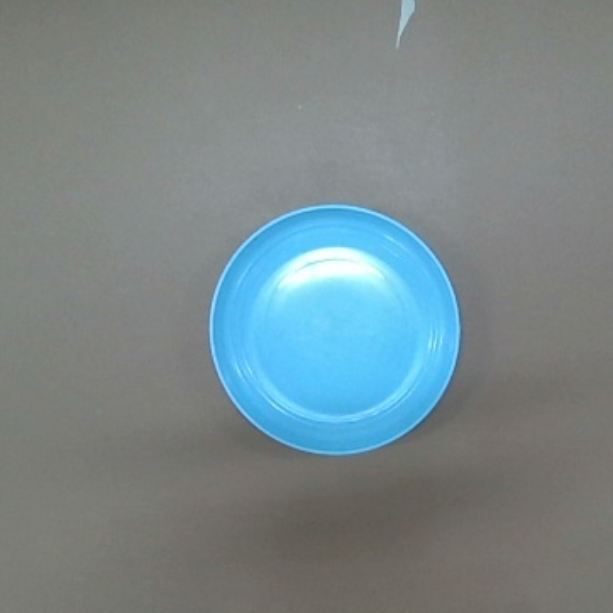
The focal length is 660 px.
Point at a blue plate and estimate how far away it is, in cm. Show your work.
Location: (336, 310)
Edges: (210, 330), (459, 330)
Apparent size = 459 - 210 = 249 px
Actual size: about 19.7 cm
Distance from the camera = focal length * actual size / apparent size = 660 * 19.7 / 249 = 52.2 cm
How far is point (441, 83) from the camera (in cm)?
50.8
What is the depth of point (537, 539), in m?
0.579
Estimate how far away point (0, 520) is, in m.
0.564
